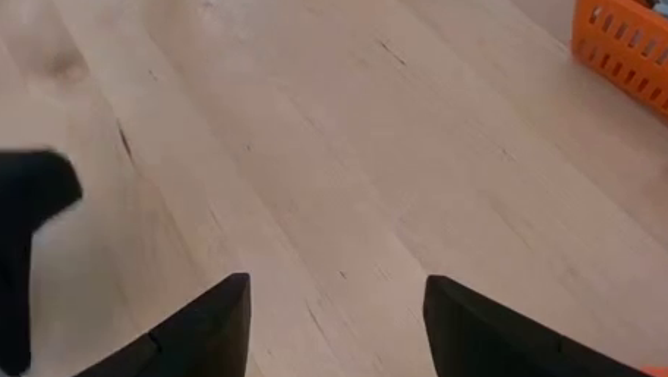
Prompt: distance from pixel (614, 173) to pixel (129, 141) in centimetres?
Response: 27.0 centimetres.

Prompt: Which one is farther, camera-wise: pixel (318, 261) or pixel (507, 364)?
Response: Pixel (318, 261).

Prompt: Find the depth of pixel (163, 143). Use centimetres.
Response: 28.6 centimetres.

